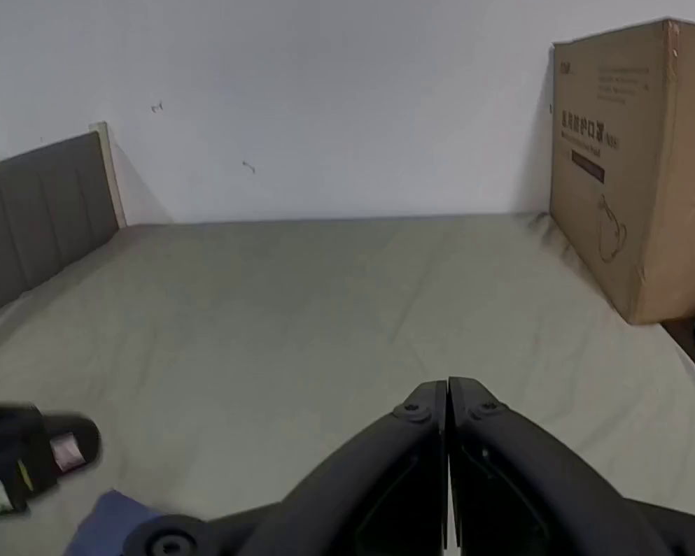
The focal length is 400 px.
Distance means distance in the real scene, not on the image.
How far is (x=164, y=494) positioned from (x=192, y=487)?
0.124ft

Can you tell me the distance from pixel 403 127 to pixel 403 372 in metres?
0.751

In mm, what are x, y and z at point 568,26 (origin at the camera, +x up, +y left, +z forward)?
(689, -580, 816)

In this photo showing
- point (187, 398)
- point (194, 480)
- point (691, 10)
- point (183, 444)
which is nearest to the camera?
point (194, 480)

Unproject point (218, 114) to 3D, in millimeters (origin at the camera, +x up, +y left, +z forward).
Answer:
(489, 429, 1163)

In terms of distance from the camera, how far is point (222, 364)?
0.636 metres

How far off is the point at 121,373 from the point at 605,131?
3.230 feet

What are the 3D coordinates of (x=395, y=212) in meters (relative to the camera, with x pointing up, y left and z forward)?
(0.196, -0.144, 1.190)

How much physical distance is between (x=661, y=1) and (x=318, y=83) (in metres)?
1.070

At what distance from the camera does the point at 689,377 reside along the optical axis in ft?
1.357

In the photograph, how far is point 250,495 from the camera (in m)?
0.418

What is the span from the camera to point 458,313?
0.680m

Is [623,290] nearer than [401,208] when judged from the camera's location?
Yes

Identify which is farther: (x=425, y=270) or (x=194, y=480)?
(x=425, y=270)

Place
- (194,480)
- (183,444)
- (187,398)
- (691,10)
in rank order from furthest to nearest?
1. (691,10)
2. (187,398)
3. (183,444)
4. (194,480)

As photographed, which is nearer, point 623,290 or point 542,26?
point 623,290

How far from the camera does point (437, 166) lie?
109.7 centimetres

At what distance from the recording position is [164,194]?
1.336m

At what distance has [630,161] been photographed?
0.514m

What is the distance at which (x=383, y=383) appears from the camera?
1.823 ft

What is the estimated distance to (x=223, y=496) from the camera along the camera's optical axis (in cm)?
41.7

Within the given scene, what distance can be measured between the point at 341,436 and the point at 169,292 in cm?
58.0

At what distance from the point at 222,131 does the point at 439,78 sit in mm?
694
